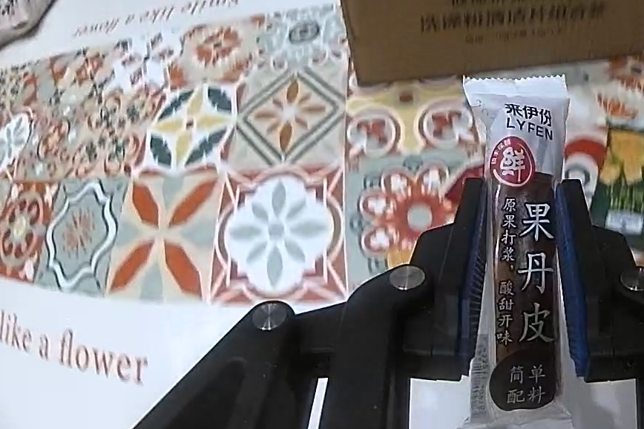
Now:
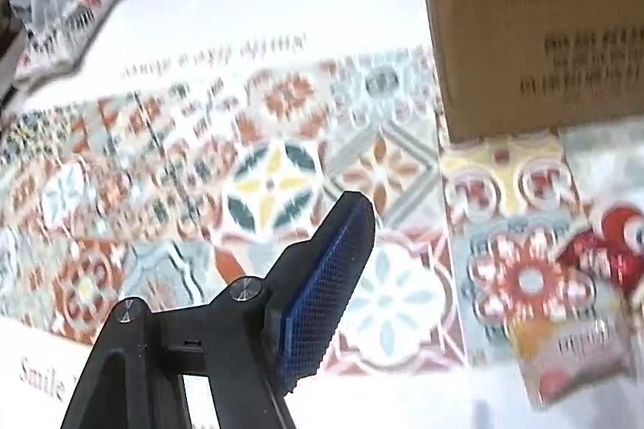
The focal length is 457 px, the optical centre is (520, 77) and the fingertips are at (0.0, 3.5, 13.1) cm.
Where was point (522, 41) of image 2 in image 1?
out of view
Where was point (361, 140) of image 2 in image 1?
[277, 84]
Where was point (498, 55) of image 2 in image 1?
out of view
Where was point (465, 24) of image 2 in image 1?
out of view
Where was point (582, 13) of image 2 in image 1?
out of view
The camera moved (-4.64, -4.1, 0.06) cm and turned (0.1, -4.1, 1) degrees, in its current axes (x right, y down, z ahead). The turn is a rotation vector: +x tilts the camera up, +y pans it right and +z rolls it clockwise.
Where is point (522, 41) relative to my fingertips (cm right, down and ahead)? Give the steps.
Match in image 1: out of view, so can't triangulate
Estimated depth ~ 27.9 cm
Right of the camera = (x - centre x) * depth / focal length = (522 - 520) * 27.9 / 457 = 0.1 cm
Down from the camera = (y - centre y) * depth / focal length = (41 - 77) * 27.9 / 457 = -2.2 cm
From the fingertips = (right, down, depth) - fingertips = (0.1, -2.2, 27.9) - (0.0, 3.5, 13.1) = (0.1, -5.7, 14.8) cm
Is that point where the fingertips would close? no
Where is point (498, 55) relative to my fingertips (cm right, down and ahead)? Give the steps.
Match in image 1: out of view, so can't triangulate
Estimated depth ~ 28.3 cm
Right of the camera = (x - centre x) * depth / focal length = (498 - 520) * 28.3 / 457 = -1.4 cm
Down from the camera = (y - centre y) * depth / focal length = (55 - 77) * 28.3 / 457 = -1.4 cm
From the fingertips = (right, down, depth) - fingertips = (-1.4, -1.4, 28.3) - (0.0, 3.5, 13.1) = (-1.4, -4.9, 15.2) cm
Is that point where the fingertips would close? no
